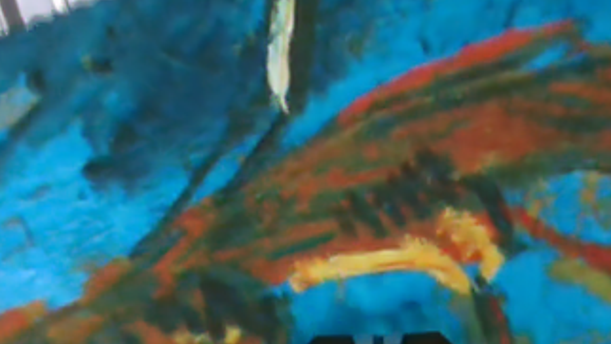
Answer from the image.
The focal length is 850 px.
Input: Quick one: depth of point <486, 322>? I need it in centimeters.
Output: Roughly 28.8 centimeters.
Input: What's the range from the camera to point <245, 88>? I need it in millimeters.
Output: Roughly 299 millimeters.
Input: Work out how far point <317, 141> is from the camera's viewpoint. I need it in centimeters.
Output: Roughly 29.6 centimeters.
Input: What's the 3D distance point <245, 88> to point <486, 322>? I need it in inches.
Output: Roughly 4.5 inches.
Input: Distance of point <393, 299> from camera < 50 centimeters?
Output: Yes.
